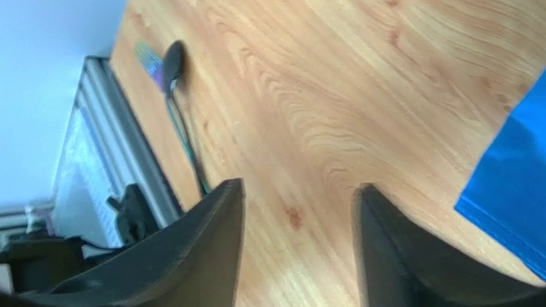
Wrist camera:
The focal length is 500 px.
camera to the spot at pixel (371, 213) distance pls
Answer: Around 11.2 cm.
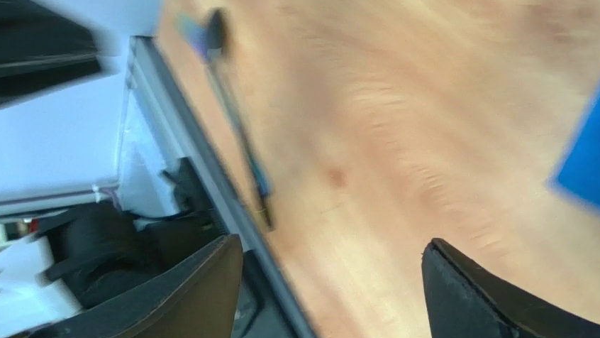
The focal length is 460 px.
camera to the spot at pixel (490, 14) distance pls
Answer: Around 20.3 cm.
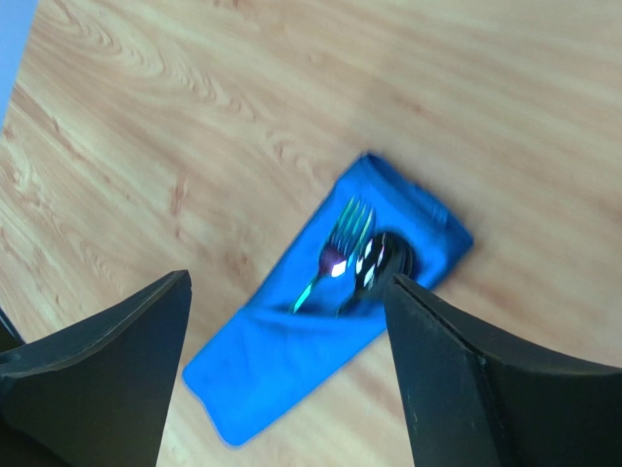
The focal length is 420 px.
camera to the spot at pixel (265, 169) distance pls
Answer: Around 33.2 cm.
